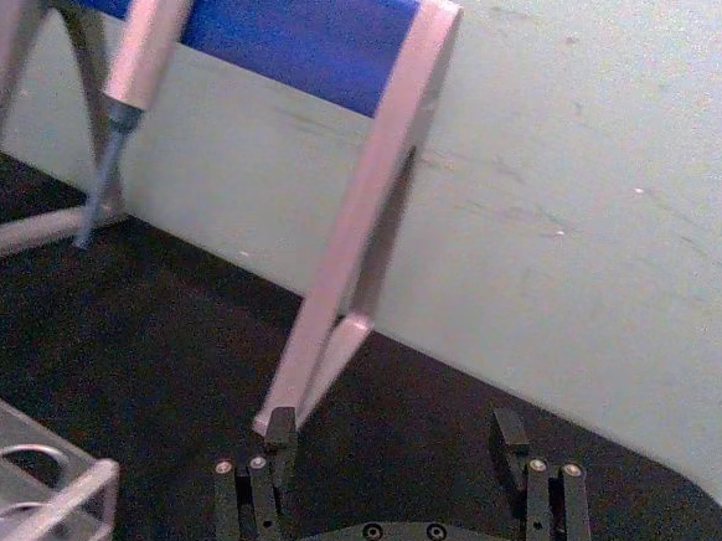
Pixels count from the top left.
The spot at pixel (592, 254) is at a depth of 38 centimetres.
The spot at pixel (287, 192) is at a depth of 46 centimetres.
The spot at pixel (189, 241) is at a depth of 51 centimetres.
